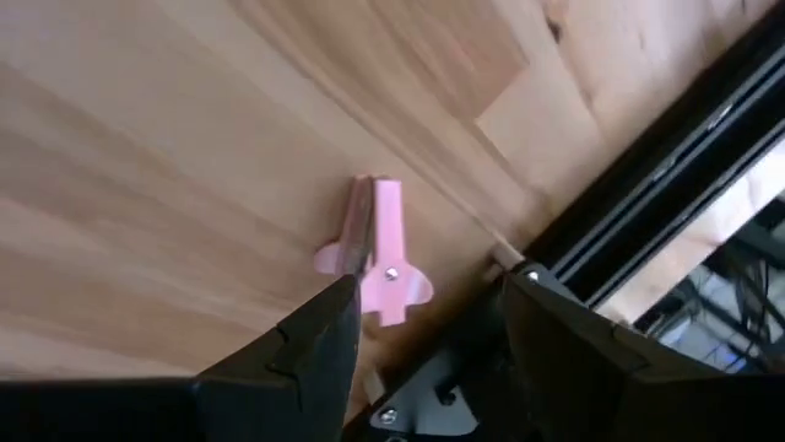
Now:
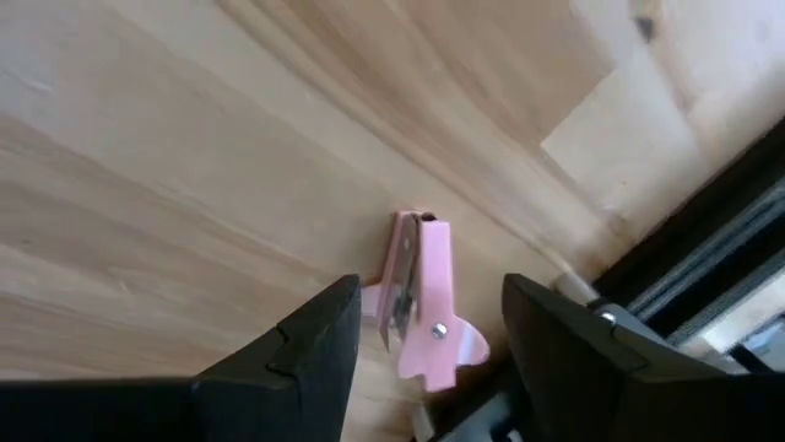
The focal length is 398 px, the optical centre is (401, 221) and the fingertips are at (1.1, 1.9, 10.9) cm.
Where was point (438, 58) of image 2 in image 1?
[393, 43]
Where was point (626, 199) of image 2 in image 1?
[546, 176]
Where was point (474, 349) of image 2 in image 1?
[421, 291]
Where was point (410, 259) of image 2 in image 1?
[366, 215]
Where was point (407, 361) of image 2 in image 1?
[365, 299]
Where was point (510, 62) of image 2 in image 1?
[451, 49]
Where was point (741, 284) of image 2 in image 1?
[638, 254]
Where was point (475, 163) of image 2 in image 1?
[422, 137]
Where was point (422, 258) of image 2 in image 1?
[376, 211]
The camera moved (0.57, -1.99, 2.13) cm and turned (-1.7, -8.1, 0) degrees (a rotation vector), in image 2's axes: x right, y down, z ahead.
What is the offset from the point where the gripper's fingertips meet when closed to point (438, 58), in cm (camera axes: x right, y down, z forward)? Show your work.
Same point in image 1: (393, 43)
Lens distortion: small
With the camera's turn undone = (393, 43) rotated by (1.7, 8.1, 0) degrees = (450, 27)
Parallax in y = 27 − 58 = -31 px
Pixels from centre = 27 − 221 = -194 px
Depth = (focal length × move down − pixels from centre × move ahead) ÷ parallax = (398 × (-1.99) − (-194) × 2.13) ÷ (-31) = (-792.02 − (-413.22)) ÷ (-31) = -378.8 ÷ (-31) = 12.2 cm
Right of the camera = (x − centre x) × depth ÷ focal length = (438 − 401) × 12.2 ÷ 398 = 1.1 cm
Down from the camera = (y − centre y) × depth ÷ focal length = (58 − 221) × 12.2 ÷ 398 = -5.0 cm
Offset = (right, down, depth) − fingertips = (1.1, -5.0, 12.2) − (1.1, 1.9, 10.9) = (0.0, -6.9, 1.3) cm
Between the fingers? no
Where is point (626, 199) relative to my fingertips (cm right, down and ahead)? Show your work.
Same point in image 1: (546, 176)
Lens distortion: small
With the camera's turn undone = (546, 176) rotated by (1.7, 8.1, 0) degrees = (614, 161)
Parallax in y = 161 − 199 = -38 px
Pixels from centre = 161 − 221 = -60 px
Depth = (focal length × move down − pixels from centre × move ahead) ÷ parallax = (398 × (-1.99) − (-60) × 2.13) ÷ (-38) = (-792.02 − (-127.8)) ÷ (-38) = -664.22 ÷ (-38) = 17.5 cm
Right of the camera = (x − centre x) × depth ÷ focal length = (626 − 401) × 17.5 ÷ 398 = 9.9 cm
Down from the camera = (y − centre y) × depth ÷ focal length = (199 − 221) × 17.5 ÷ 398 = -1.0 cm
Offset = (right, down, depth) − fingertips = (9.9, -1.0, 17.5) − (1.1, 1.9, 10.9) = (8.8, -2.9, 6.6) cm
Between the fingers? no
